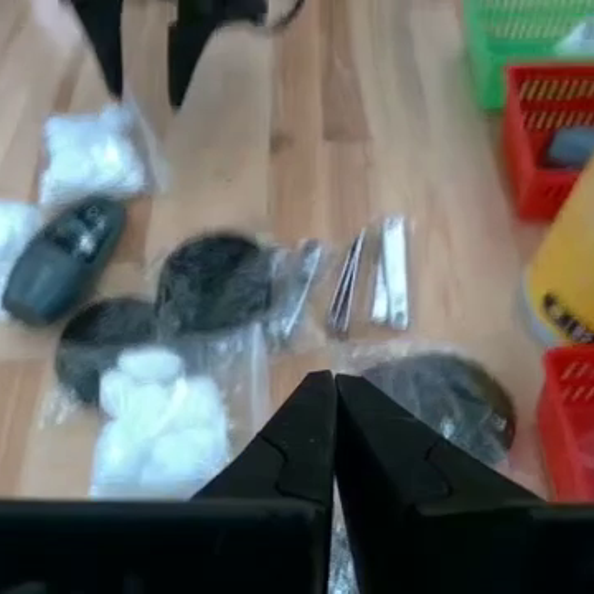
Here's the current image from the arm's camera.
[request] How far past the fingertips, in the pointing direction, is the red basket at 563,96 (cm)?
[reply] 33
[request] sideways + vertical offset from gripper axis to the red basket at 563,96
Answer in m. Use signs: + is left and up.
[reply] [-0.20, 0.06]
